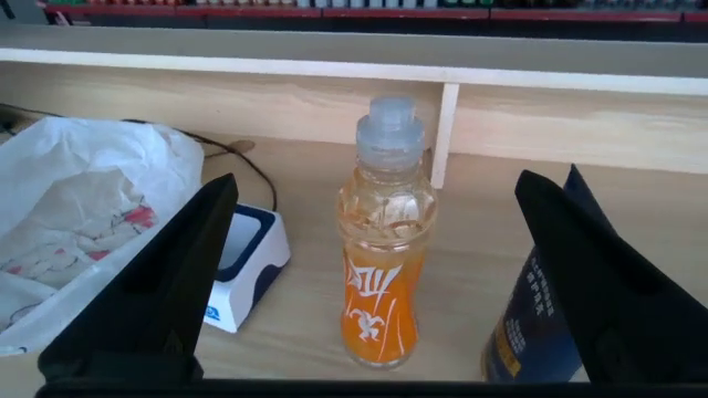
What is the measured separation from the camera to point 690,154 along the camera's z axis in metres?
0.523

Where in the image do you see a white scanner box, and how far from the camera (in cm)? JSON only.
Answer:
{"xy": [246, 265], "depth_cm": 33.7}

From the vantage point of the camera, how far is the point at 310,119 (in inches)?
24.59

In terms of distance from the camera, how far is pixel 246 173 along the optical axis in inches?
22.45

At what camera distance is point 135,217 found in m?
0.491

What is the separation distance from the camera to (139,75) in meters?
0.654

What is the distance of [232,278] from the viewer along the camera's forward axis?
0.327m

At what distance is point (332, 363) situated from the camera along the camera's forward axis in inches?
13.06

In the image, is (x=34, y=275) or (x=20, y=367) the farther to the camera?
(x=34, y=275)

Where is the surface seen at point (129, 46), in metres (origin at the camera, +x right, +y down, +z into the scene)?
(-0.319, -0.218, 0.510)

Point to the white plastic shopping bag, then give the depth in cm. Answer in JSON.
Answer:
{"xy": [77, 221], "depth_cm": 48.7}

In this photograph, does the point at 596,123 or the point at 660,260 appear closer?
the point at 660,260

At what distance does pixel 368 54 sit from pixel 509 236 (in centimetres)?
29.0

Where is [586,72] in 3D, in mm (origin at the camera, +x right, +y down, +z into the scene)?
(256, -139, 390)

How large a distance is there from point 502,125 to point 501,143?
0.031m

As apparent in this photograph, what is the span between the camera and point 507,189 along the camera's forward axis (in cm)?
51.9

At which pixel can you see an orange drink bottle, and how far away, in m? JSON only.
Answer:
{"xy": [386, 276], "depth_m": 0.245}

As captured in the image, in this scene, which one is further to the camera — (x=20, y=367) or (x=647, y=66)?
(x=647, y=66)

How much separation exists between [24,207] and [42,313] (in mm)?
236

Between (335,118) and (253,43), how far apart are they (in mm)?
173

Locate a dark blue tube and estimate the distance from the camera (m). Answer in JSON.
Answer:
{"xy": [537, 326], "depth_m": 0.222}
